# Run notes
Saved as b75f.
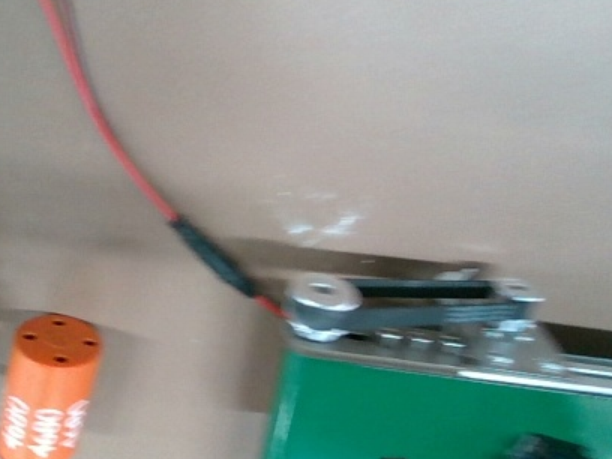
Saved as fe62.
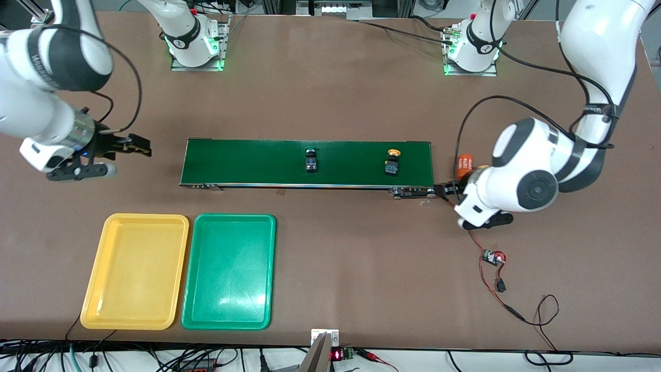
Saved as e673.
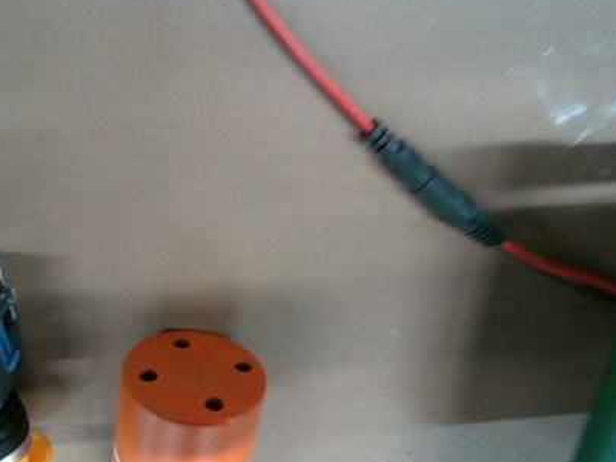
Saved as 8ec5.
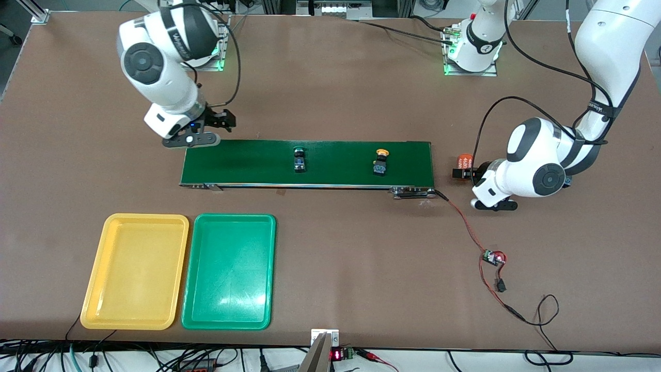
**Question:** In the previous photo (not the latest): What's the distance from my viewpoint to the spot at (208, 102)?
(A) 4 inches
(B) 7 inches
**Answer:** B

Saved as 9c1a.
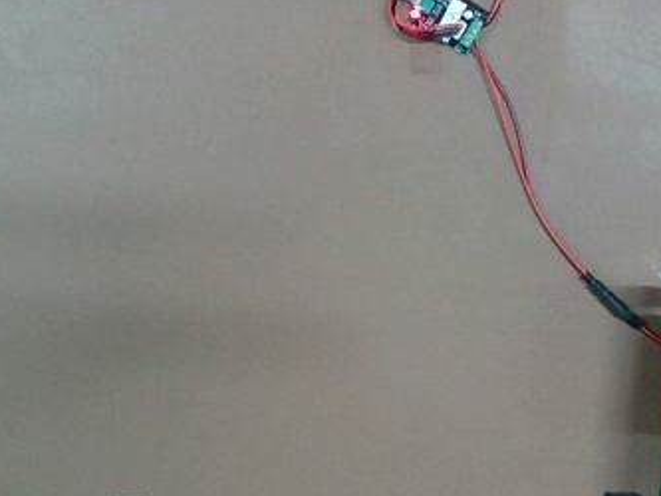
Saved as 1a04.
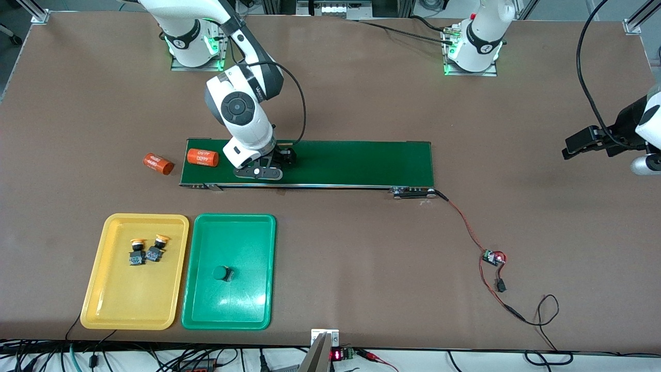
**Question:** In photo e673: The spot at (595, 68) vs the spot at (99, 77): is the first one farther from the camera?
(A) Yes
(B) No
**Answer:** A

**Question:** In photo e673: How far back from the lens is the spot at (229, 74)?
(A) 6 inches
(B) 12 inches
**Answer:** A

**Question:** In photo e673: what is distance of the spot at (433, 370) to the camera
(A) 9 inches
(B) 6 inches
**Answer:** A

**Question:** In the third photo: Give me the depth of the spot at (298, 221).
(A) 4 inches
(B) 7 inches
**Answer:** B

